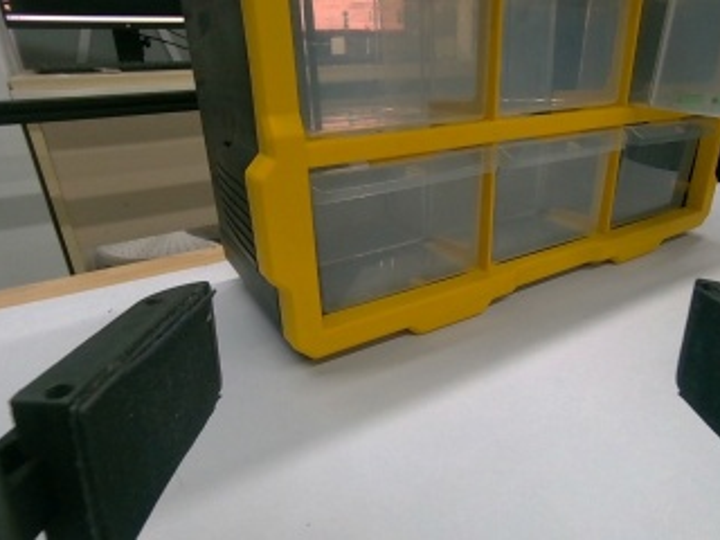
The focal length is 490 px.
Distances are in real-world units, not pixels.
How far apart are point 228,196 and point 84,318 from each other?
12.9 centimetres

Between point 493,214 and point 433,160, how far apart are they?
0.236 ft

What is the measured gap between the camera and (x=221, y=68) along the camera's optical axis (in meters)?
0.256

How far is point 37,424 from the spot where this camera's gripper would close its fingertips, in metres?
0.077

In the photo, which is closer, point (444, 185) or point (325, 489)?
point (325, 489)

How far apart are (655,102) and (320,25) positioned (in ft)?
0.753

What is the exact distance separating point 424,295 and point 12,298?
1.067 feet

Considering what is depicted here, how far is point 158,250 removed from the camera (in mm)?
1270

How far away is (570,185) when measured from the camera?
33.8 cm

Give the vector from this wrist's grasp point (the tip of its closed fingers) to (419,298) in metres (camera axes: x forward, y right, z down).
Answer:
(0.175, 0.018, 0.009)

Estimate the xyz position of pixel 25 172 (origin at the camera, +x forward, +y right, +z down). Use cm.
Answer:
(116.4, -76.0, -22.4)

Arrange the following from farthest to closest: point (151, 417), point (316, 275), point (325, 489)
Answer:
1. point (316, 275)
2. point (325, 489)
3. point (151, 417)

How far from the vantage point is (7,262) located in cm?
121.2

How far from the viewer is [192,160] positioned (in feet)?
4.273

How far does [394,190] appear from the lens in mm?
252

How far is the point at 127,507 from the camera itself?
2.67 inches

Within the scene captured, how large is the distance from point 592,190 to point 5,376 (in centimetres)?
39.0

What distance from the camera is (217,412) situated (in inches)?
9.48

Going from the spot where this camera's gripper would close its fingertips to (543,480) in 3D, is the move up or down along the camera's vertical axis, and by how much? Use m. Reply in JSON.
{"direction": "down", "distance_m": 0.077}

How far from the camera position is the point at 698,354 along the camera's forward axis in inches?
3.19

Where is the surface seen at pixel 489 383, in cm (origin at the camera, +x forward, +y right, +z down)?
(24.8, 6.7, 5.9)

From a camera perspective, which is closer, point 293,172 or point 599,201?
point 293,172

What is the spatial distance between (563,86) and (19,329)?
0.379m

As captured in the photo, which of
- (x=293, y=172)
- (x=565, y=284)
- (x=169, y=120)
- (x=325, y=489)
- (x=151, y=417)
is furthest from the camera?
(x=169, y=120)

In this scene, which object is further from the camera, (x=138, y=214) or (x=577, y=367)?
(x=138, y=214)

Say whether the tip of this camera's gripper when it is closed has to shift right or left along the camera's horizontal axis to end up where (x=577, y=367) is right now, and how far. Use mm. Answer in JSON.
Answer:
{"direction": "right", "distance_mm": 99}

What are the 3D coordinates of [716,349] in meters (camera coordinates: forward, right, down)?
(0.077, 0.060, 0.013)
